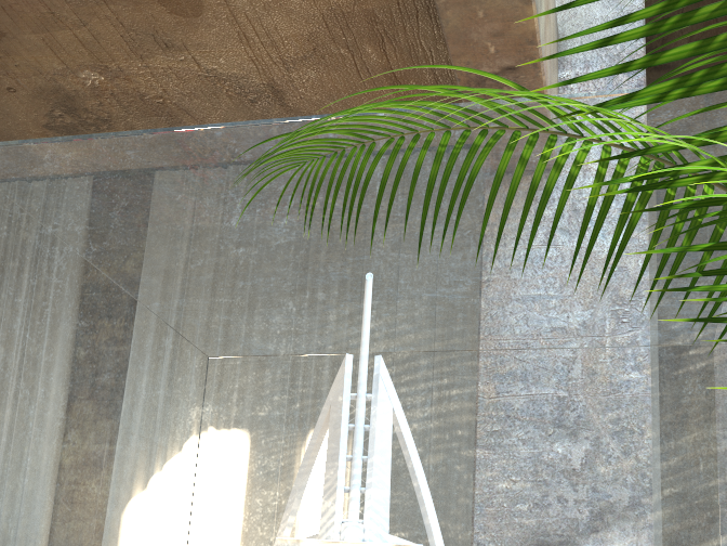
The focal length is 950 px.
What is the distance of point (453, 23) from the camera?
352 centimetres

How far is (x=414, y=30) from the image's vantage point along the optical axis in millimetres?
4417

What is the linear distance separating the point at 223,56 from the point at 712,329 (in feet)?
185

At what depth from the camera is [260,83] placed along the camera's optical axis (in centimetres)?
487

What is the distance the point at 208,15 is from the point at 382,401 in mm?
32688

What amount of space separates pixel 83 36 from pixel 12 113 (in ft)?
2.91

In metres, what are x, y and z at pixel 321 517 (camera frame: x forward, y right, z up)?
(36.01, -1.64, -9.40)

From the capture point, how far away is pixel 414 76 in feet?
15.5

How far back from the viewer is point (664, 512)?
2296 inches

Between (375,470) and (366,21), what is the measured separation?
1320 inches

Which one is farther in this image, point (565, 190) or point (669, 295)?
point (669, 295)

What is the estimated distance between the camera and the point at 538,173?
0.53 meters

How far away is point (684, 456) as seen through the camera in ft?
195

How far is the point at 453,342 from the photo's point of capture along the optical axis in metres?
63.5

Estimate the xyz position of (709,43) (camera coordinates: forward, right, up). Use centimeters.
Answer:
(41, 14, 9)

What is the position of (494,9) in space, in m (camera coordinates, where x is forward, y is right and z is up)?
(3.43, 0.46, 0.89)

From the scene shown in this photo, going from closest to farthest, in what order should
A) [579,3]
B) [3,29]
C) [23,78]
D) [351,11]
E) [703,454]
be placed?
[579,3], [351,11], [3,29], [23,78], [703,454]

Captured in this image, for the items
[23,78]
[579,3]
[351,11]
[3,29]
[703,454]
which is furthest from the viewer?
[703,454]

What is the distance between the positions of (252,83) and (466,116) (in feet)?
14.7

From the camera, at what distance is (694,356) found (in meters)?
60.1

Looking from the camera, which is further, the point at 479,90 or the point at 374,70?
the point at 374,70

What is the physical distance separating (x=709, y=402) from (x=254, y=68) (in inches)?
2276

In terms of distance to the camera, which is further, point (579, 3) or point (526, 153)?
point (526, 153)
